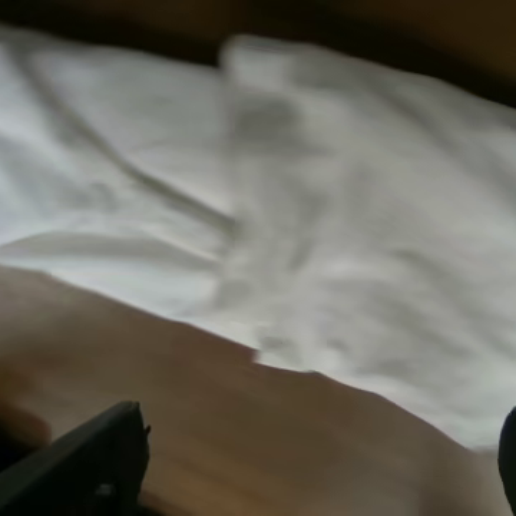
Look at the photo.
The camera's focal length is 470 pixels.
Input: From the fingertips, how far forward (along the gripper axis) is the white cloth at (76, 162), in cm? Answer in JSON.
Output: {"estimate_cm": 20.2}
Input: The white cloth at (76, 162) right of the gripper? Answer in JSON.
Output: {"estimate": false}
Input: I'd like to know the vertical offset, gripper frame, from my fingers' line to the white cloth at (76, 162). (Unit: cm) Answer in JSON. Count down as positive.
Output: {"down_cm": -0.7}
